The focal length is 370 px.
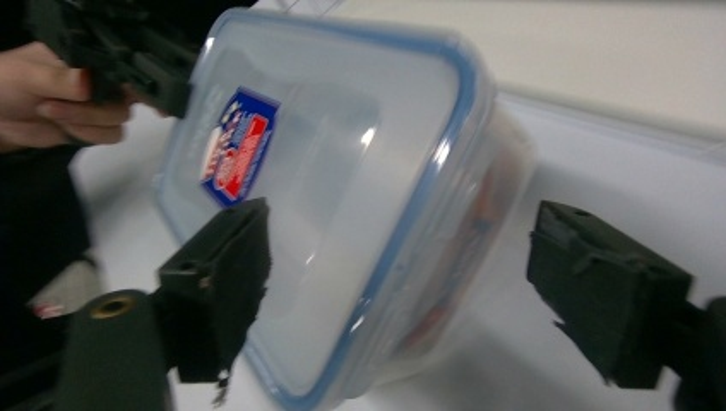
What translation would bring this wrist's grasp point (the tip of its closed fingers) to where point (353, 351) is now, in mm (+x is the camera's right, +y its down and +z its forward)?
(-12, 39, 2)

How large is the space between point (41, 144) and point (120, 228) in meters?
0.09

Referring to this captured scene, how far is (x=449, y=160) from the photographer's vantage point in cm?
10.6

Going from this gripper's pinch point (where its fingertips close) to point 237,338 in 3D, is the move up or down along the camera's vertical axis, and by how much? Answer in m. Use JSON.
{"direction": "down", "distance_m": 0.022}

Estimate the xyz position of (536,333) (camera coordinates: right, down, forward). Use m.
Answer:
(0.069, 0.051, 0.147)

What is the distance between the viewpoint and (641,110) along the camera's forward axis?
6.67 inches

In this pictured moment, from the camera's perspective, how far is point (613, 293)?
0.255 feet

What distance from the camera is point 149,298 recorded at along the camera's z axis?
0.226 ft

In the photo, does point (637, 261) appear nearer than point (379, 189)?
Yes

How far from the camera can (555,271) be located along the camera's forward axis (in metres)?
0.10

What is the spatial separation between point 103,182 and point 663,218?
1.592 feet

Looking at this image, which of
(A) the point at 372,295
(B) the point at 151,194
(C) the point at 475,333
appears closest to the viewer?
(A) the point at 372,295

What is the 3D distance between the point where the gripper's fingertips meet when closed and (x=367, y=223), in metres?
0.01

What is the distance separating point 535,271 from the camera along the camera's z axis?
0.376 ft

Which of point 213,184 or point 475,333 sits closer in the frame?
point 475,333

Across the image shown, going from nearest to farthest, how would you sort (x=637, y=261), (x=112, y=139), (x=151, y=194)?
1. (x=637, y=261)
2. (x=112, y=139)
3. (x=151, y=194)

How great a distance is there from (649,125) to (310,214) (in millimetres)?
159

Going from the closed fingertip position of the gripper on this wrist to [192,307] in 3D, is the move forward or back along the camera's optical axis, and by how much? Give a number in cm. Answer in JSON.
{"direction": "back", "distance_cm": 4.3}

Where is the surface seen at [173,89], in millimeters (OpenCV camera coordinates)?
(-107, -65, 210)

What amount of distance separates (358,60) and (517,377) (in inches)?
5.26

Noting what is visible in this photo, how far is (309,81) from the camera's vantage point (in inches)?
6.06

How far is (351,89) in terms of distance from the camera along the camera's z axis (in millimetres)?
137

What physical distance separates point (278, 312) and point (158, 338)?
8.0cm

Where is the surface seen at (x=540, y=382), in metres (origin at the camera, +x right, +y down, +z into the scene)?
(0.066, 0.066, 0.137)

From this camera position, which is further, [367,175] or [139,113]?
[139,113]

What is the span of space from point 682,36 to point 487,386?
19.1 cm

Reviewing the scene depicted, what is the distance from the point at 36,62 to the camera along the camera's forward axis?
0.25 m
